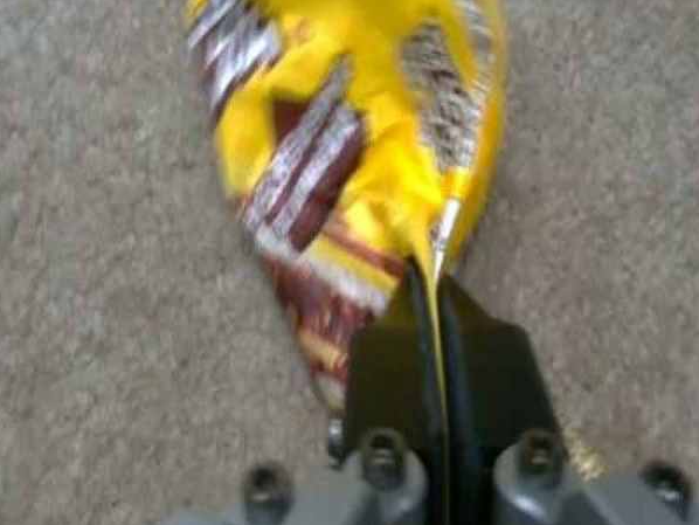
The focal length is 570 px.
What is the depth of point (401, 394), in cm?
10.4
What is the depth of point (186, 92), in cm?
15.0
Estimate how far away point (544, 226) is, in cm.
14.1
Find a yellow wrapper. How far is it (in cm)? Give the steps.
Pixel: (347, 40)
Opposite edges: (221, 170), (501, 96)
Size in pixels = √((501 − 221)² + (170 − 96)²) = 290 px
Actual size ≈ 6.9 cm
Distance from the camera = focal length × actual size / size in pixels = 570 × 6.9 / 290 = 13.6 cm
